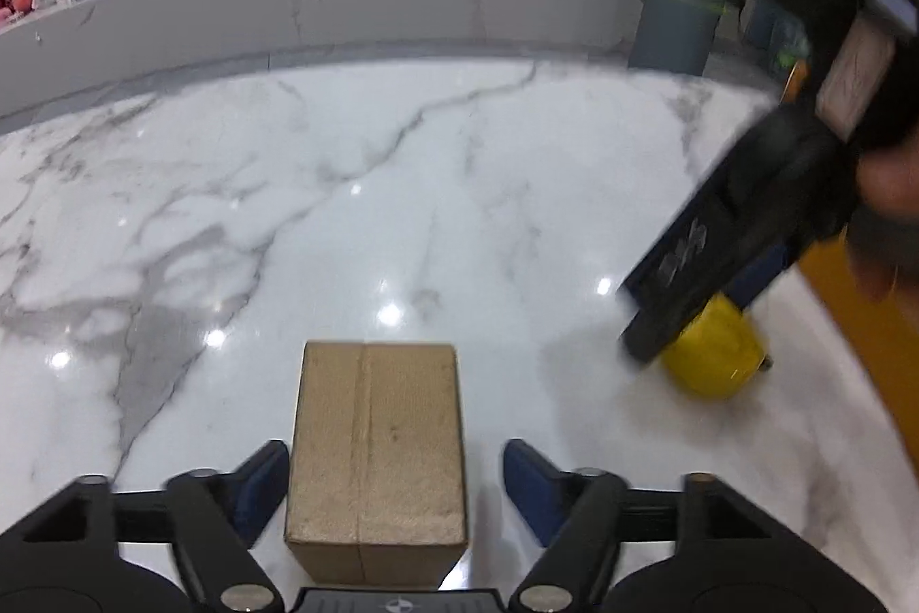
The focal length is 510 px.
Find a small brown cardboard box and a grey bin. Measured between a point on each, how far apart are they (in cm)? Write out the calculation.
Small brown cardboard box: pixel (377, 453), depth ≈ 11.5 cm
Grey bin: pixel (676, 24), depth ≈ 103.3 cm
Offset in the image plane ≈ 115.0 cm
Depth offset = 103.3 - 11.5 = 91.8 cm
Distance = √(offset in the image plane² + depth offset²) = √(115.0² + 91.8²) = 147.1 cm
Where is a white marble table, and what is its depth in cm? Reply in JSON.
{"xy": [261, 214], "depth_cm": 25.7}
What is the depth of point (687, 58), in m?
1.096
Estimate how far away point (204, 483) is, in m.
0.096
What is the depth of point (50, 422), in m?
0.179
